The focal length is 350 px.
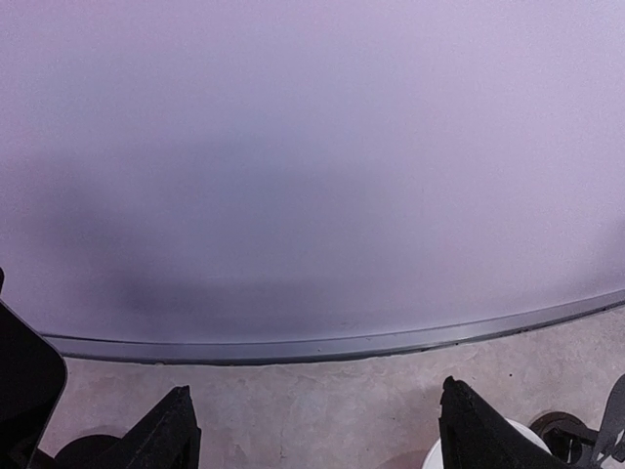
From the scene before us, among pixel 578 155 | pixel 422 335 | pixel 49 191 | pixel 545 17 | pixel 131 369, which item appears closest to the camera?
pixel 545 17

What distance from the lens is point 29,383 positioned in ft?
0.290

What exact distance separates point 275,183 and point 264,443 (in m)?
0.214

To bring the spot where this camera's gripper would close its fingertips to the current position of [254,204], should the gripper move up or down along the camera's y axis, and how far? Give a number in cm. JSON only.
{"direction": "up", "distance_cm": 7.3}

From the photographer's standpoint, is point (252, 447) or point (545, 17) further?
point (252, 447)

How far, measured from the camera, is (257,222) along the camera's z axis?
0.259 m

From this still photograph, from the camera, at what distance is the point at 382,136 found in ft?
0.747

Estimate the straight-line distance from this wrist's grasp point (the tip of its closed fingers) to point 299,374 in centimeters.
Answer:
23.4

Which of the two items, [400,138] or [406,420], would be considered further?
[406,420]

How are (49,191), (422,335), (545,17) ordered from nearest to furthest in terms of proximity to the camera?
(545,17) < (49,191) < (422,335)

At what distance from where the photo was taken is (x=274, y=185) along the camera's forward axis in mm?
241

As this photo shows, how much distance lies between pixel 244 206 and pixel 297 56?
11.3 cm

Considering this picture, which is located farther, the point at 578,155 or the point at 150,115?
the point at 578,155

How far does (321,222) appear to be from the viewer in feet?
0.872

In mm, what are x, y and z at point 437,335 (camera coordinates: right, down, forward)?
(139, 113, 361)

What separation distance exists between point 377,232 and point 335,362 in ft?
0.461

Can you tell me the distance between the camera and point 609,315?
36.5cm

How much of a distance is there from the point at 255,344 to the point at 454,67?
0.315 metres

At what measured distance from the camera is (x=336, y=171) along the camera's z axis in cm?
24.1

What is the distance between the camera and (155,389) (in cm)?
28.5

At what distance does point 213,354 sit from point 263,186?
0.196m

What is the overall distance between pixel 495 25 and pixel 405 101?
0.288 ft

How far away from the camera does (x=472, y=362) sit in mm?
323

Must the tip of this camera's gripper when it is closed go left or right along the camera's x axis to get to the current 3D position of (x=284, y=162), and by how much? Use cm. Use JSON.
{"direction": "left", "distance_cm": 2.1}

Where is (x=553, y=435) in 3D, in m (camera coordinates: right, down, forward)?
(0.226, 0.189, 0.231)

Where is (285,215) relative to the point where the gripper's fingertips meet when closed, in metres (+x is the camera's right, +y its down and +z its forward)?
(-0.022, -0.065, 0.164)

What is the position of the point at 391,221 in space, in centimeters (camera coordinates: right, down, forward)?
(6.2, -1.1, 27.2)
